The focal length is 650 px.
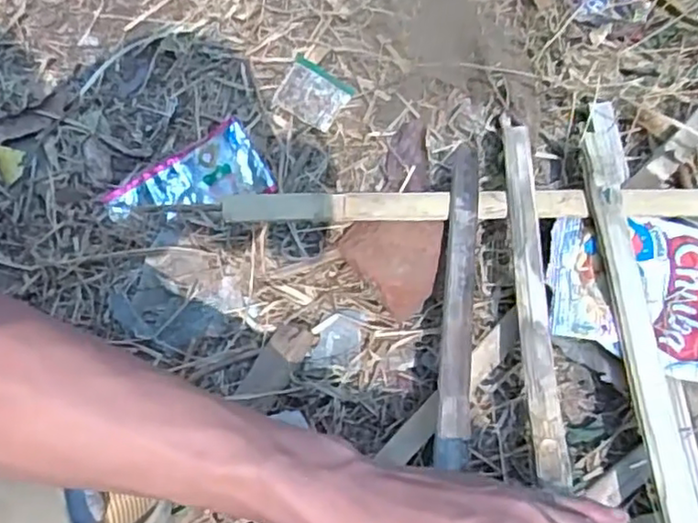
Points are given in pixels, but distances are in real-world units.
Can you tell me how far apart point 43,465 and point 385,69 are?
41.9cm

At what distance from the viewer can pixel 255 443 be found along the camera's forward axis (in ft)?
0.988

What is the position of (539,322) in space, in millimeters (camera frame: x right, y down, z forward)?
(119, 39, 406)

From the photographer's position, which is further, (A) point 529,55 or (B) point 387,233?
(A) point 529,55

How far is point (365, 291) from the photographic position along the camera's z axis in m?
0.492

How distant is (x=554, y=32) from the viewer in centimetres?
56.0

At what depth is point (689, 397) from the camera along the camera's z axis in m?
0.408

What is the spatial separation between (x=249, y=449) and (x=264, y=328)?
0.199 meters

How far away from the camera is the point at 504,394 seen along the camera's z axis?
0.442 m

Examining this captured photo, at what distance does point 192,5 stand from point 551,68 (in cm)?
32.8

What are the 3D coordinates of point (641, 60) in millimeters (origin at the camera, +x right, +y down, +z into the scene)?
(250, -171, 558)

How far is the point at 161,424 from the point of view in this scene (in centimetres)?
29.3

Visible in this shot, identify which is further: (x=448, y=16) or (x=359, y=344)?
(x=448, y=16)

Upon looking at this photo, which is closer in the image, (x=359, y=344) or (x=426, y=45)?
(x=359, y=344)

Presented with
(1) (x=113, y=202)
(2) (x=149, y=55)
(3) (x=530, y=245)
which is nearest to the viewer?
(3) (x=530, y=245)

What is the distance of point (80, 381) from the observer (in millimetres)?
285

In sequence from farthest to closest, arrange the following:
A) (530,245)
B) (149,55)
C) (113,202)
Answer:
(149,55)
(113,202)
(530,245)

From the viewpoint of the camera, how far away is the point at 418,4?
59.1 centimetres

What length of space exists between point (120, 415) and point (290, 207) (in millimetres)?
216

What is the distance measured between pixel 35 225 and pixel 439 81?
35.2cm

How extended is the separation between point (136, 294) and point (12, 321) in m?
0.222

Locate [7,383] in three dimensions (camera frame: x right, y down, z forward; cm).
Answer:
(-14.6, 5.2, 27.6)

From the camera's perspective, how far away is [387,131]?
54.1 centimetres
